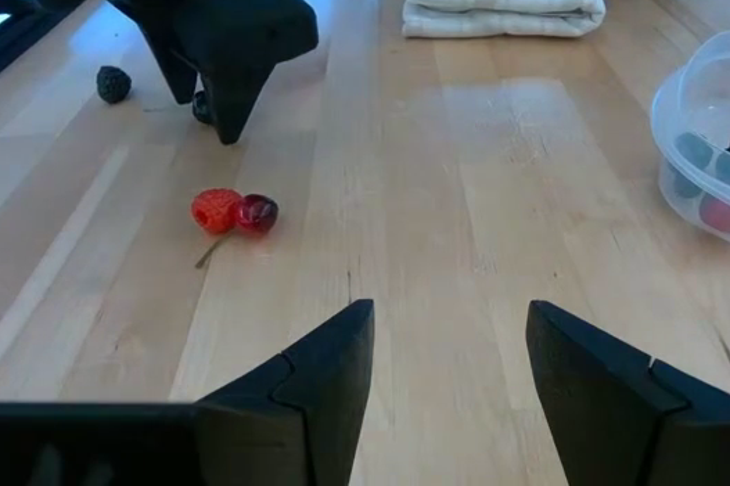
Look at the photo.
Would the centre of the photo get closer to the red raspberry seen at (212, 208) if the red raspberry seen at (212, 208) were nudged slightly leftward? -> no
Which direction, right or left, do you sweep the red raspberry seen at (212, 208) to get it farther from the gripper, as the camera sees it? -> left
